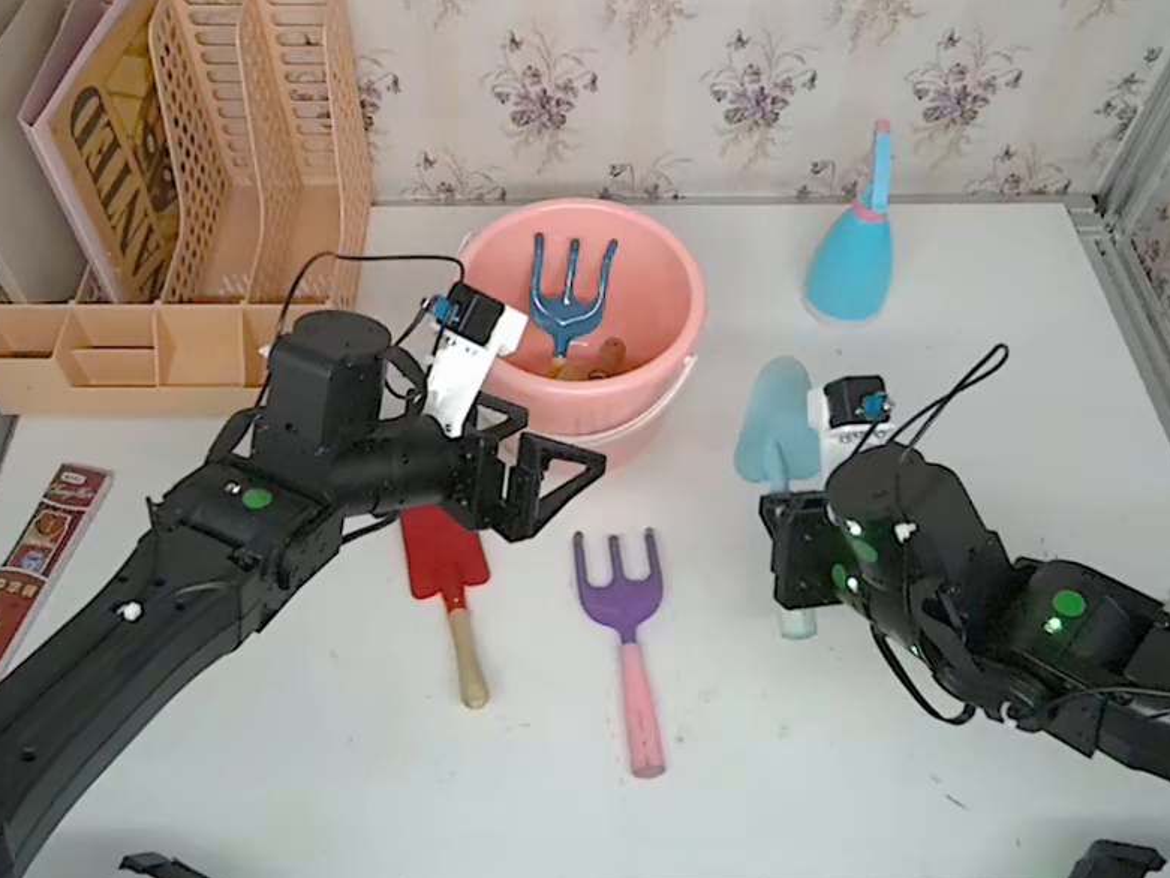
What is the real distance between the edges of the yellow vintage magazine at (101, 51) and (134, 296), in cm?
22.6
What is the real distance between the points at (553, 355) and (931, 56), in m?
0.52
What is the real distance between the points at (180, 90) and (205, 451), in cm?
56.7
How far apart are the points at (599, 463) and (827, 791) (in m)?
0.34
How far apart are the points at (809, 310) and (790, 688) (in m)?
0.40
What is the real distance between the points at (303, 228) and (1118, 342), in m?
0.87
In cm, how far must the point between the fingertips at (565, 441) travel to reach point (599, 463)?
5.1
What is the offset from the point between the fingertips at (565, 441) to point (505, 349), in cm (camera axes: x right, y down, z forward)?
-3.9, -6.7, -6.6
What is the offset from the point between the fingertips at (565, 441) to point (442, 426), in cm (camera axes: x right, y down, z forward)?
-7.8, -1.8, -7.2
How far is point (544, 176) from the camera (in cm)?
124.5
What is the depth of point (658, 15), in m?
1.11
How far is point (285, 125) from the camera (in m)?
1.17
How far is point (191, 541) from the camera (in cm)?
55.4
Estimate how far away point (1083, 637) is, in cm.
53.8
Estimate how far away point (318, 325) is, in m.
0.63
